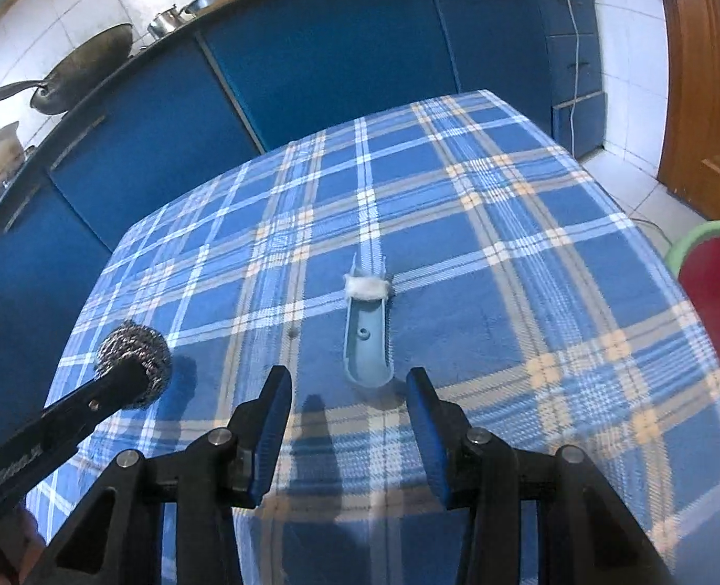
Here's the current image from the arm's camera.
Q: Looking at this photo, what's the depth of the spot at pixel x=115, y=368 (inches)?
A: 5.0 inches
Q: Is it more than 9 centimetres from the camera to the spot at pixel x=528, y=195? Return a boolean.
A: true
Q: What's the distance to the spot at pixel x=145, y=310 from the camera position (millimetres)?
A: 243 millimetres
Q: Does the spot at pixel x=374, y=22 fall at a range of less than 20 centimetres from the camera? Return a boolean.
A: false
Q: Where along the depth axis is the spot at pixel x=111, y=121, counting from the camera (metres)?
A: 0.375 metres
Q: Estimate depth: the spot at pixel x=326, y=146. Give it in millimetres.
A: 314 millimetres
